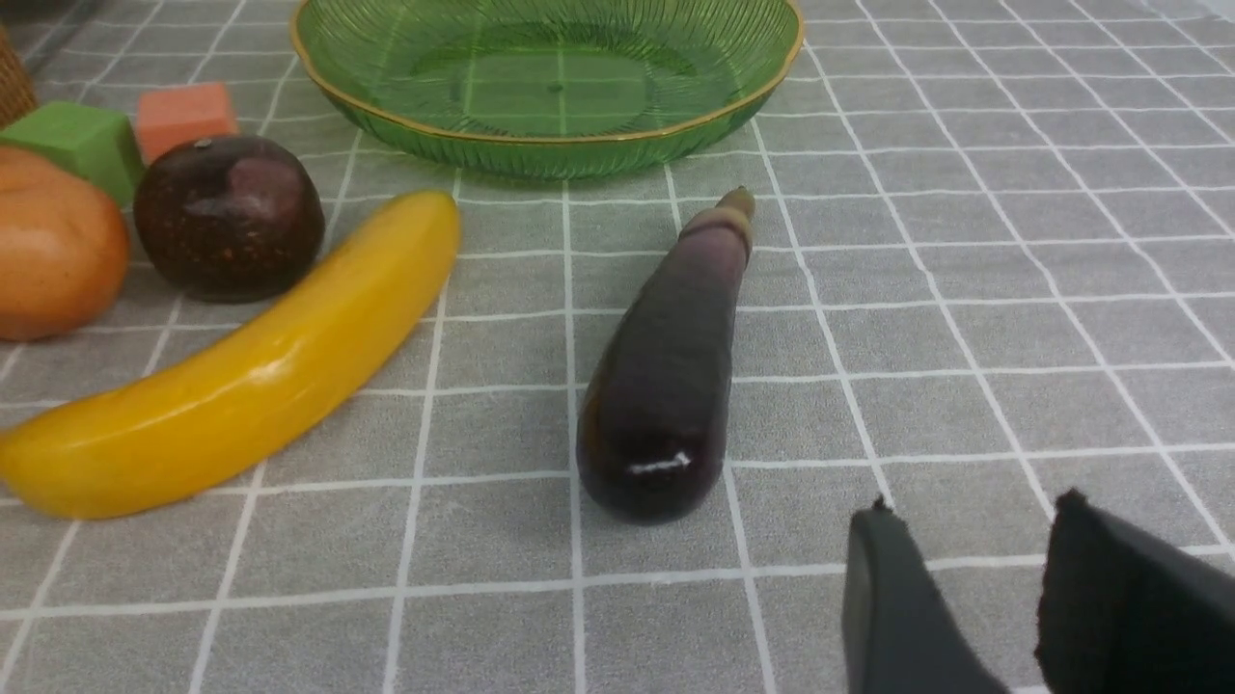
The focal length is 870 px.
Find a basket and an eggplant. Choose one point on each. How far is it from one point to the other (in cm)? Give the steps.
Basket: pixel (555, 90), depth ≈ 45.3 cm
Eggplant: pixel (653, 415), depth ≈ 23.5 cm
Difference across the image ≈ 16.2 cm
Depth difference = 45.3 - 23.5 = 21.8 cm
Total distance = √(difference across the image² + depth difference²) = √(16.2² + 21.8²) = 27.2 cm
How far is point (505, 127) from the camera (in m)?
0.42
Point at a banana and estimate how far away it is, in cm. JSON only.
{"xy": [135, 446], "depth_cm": 24.2}
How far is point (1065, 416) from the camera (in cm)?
29.7
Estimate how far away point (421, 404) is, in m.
0.29
